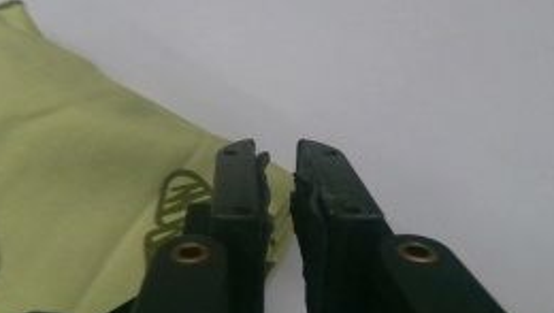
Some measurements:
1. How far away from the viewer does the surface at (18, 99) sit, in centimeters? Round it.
11
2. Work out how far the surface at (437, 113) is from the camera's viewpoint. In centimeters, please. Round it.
18
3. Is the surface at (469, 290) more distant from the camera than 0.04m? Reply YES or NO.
YES
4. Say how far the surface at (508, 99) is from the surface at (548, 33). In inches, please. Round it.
2
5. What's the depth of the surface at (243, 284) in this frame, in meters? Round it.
0.07
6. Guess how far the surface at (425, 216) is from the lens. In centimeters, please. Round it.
16
